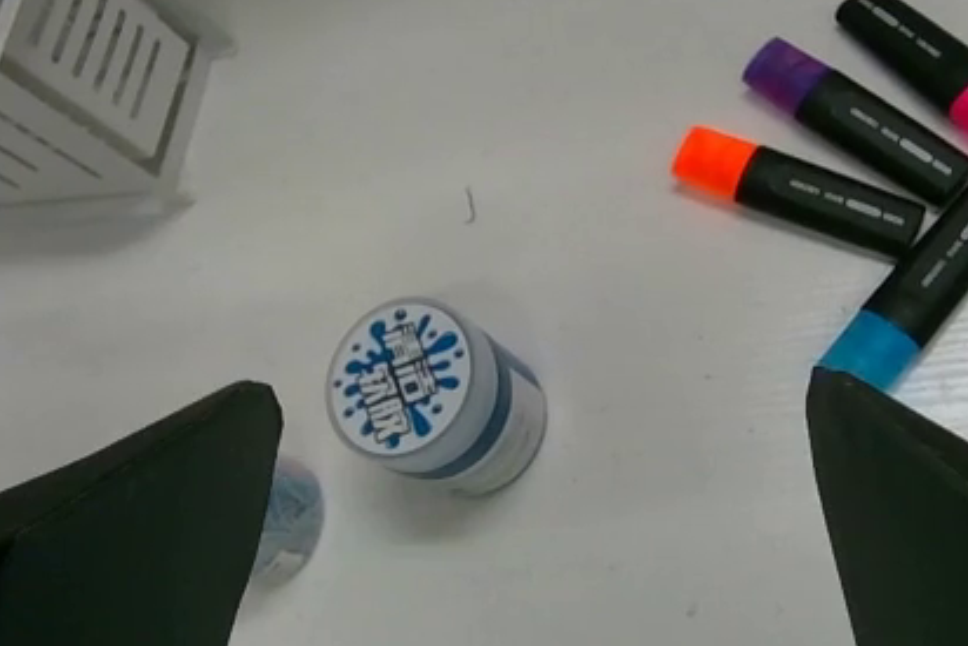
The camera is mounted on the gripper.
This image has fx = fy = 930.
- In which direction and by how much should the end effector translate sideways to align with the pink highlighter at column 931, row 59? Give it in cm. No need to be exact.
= 15 to the right
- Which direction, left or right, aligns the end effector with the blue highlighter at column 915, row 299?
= right
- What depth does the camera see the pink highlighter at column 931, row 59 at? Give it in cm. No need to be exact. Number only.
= 38
